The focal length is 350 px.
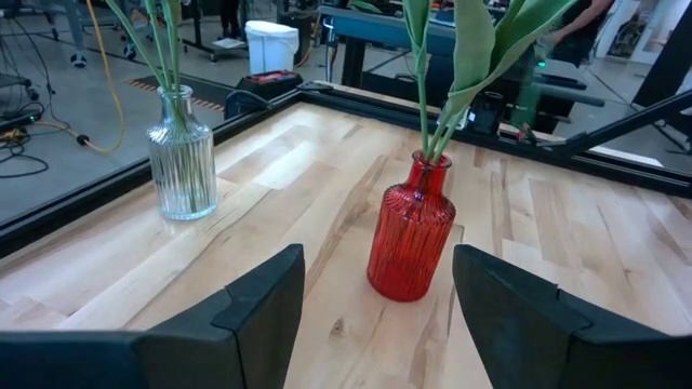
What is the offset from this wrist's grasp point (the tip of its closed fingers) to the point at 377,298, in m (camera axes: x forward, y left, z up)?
(0.197, -0.015, -0.070)

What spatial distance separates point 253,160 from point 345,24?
2.269 feet

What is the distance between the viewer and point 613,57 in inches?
189.41

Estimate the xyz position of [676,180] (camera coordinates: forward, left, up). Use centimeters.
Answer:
(58.3, -55.2, 2.8)

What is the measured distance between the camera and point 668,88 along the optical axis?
391.7 centimetres

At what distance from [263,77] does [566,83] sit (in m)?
2.070

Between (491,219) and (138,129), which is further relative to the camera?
(138,129)

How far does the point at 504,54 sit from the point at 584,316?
18.2cm

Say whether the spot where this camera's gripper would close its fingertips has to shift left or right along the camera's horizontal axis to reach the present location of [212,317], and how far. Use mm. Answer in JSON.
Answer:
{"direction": "left", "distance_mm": 34}

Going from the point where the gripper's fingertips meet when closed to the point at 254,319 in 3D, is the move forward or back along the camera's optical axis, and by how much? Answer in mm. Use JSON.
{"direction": "back", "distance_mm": 45}

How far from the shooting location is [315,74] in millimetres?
3623

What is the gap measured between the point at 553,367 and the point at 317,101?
2.305 feet

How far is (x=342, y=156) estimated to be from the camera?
0.534 meters

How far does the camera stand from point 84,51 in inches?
142.83

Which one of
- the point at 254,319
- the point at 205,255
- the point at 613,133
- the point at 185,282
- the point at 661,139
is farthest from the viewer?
the point at 661,139

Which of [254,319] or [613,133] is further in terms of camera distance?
[613,133]

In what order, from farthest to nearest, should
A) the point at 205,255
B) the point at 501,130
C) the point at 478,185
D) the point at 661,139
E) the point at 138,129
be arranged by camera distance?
the point at 661,139 → the point at 138,129 → the point at 501,130 → the point at 478,185 → the point at 205,255

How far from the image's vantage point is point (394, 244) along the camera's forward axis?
27.9 cm

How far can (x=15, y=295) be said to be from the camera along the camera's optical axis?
0.851 feet

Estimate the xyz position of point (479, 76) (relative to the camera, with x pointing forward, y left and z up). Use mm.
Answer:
(200, -75, 70)

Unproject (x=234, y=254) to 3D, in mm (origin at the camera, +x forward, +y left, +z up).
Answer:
(327, 108, -53)

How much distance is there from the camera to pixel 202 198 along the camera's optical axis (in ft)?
1.185

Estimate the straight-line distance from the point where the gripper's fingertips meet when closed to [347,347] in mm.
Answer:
179

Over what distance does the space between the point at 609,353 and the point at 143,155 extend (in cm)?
249.8

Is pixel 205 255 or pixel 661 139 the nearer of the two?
pixel 205 255

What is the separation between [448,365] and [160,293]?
0.232 metres

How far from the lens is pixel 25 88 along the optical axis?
268.2 cm
